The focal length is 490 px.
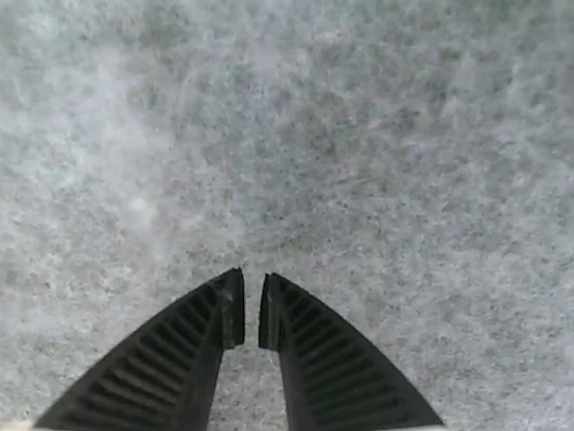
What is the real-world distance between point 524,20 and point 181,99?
0.259 feet

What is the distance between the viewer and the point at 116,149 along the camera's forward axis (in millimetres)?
122

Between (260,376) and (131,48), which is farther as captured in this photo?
(260,376)

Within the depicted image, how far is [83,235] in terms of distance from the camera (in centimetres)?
13.2

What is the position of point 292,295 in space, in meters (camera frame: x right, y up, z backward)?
(0.001, -0.019, -0.119)

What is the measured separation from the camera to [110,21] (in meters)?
0.109

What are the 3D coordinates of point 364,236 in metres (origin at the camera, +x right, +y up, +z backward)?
(0.021, -0.006, -0.131)

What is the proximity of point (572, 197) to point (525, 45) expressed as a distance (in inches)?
1.63

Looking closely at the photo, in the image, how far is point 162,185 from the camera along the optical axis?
0.126m

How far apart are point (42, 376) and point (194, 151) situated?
92 mm

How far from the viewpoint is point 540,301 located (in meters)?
0.140

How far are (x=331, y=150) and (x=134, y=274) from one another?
0.215ft

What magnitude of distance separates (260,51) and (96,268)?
75 millimetres

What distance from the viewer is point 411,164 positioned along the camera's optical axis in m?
0.122

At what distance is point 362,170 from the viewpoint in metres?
0.123

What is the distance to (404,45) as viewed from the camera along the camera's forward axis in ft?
0.361

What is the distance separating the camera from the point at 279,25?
109 millimetres

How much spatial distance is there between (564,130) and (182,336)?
101 mm

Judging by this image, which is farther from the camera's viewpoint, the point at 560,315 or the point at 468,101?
the point at 560,315

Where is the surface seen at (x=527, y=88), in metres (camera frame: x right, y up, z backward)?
(0.056, 0.029, -0.114)
